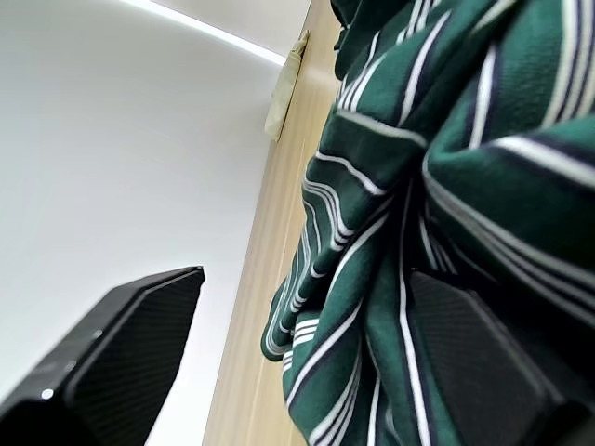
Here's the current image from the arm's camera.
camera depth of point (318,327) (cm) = 9.6
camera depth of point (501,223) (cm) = 5.5
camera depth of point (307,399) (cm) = 9.2
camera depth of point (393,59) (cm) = 7.4
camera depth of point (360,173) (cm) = 8.8
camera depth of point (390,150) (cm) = 7.7
